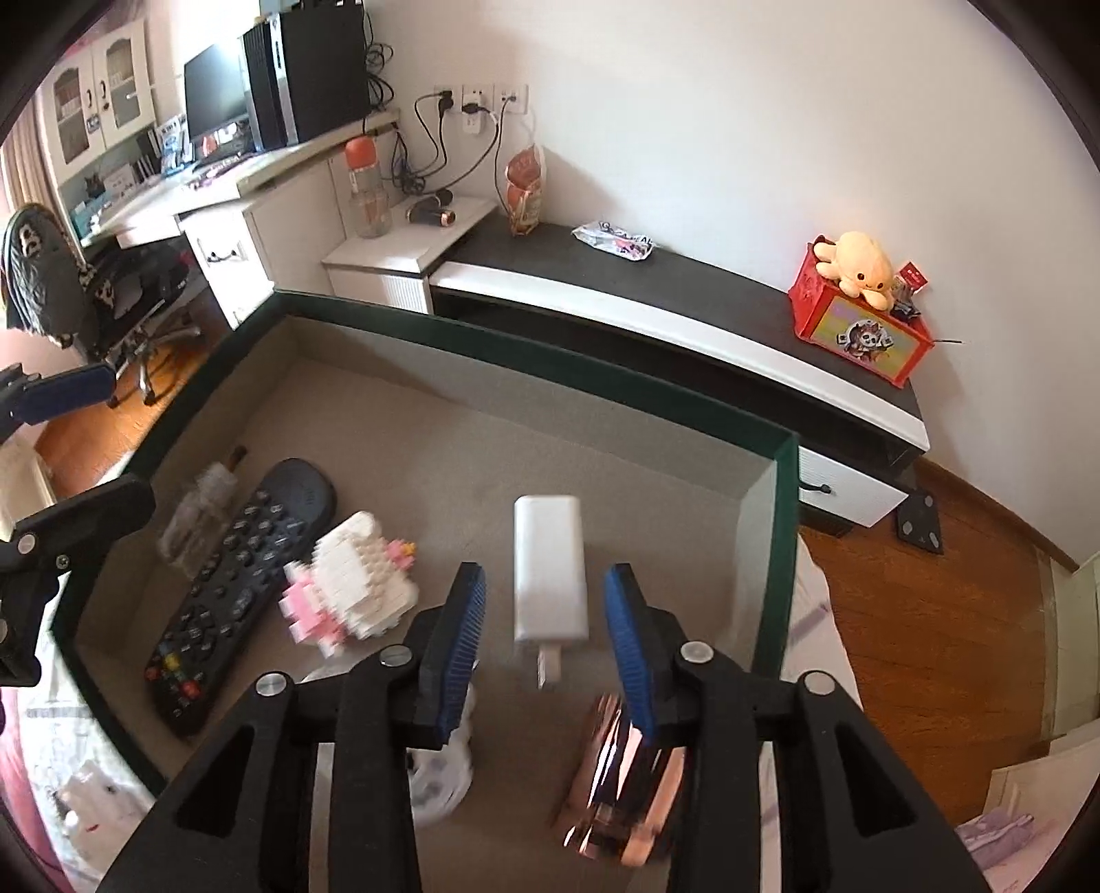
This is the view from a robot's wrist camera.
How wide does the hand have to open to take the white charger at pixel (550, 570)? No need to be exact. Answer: 2 centimeters.
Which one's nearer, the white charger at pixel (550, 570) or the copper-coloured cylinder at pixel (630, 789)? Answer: The copper-coloured cylinder.
